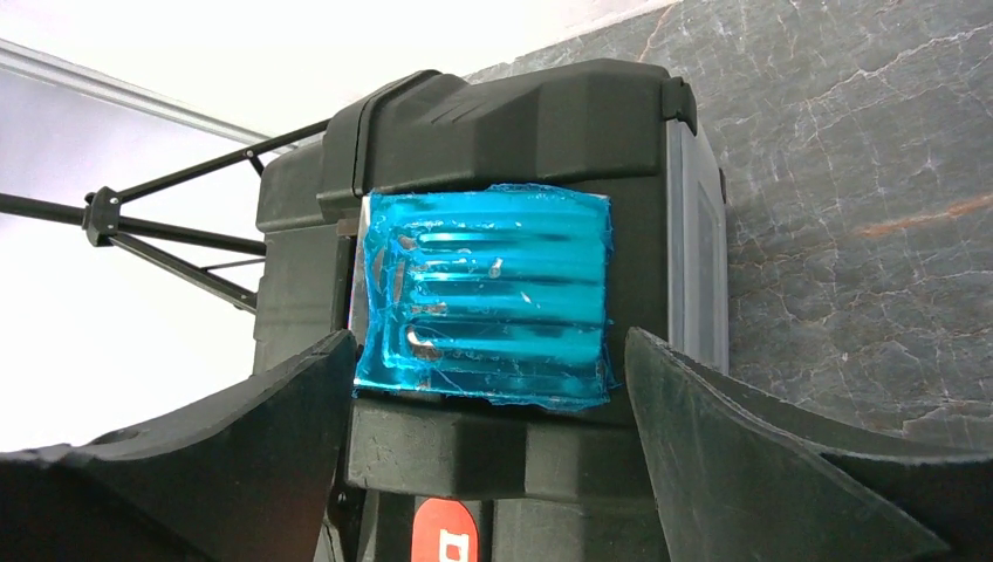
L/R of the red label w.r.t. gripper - left
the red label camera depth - 6.5 inches
